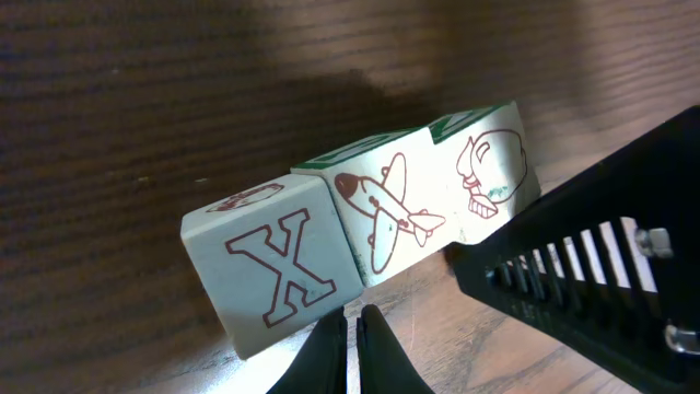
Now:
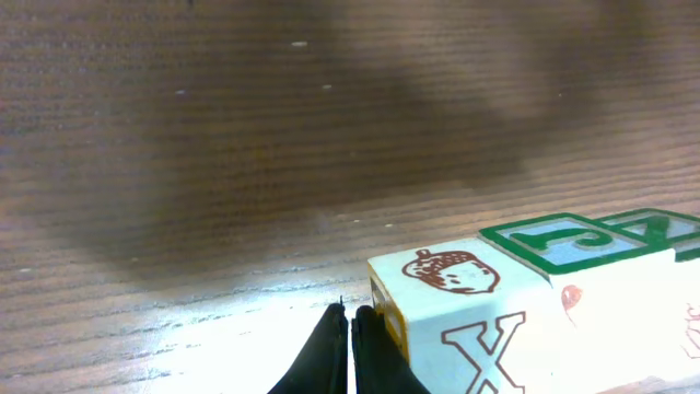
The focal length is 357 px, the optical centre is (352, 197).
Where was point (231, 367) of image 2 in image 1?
out of view
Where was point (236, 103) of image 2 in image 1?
out of view
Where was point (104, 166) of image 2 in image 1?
out of view
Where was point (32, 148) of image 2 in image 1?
out of view
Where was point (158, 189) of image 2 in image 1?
out of view
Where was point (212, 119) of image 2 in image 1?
out of view
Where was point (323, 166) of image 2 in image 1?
[44, 91]
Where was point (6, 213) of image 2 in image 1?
out of view
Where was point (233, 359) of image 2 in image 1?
out of view
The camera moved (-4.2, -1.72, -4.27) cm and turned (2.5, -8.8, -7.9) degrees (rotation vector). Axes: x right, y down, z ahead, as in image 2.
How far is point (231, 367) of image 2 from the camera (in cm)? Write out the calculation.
In image 1: out of view, so can't triangulate
Estimated depth ~ 13.0 cm
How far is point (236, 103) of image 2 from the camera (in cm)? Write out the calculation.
In image 1: out of view, so can't triangulate
Estimated depth ~ 12.3 cm
